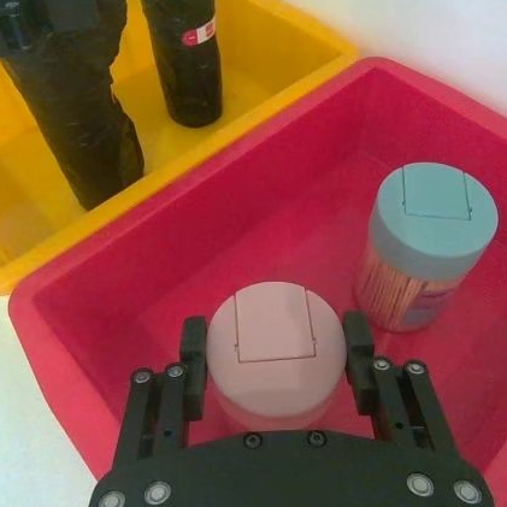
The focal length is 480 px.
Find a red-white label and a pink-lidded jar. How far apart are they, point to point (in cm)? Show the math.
Red-white label: pixel (194, 33), depth ≈ 27.6 cm
Pink-lidded jar: pixel (273, 364), depth ≈ 15.4 cm
Gap in the image plane ≈ 16.4 cm
Depth gap = 27.6 - 15.4 = 12.2 cm
Straight-line distance = √(gap in the image plane² + depth gap²) = √(16.4² + 12.2²) = 20.4 cm
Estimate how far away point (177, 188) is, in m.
0.220
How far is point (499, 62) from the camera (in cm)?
24.7
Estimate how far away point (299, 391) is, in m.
0.150
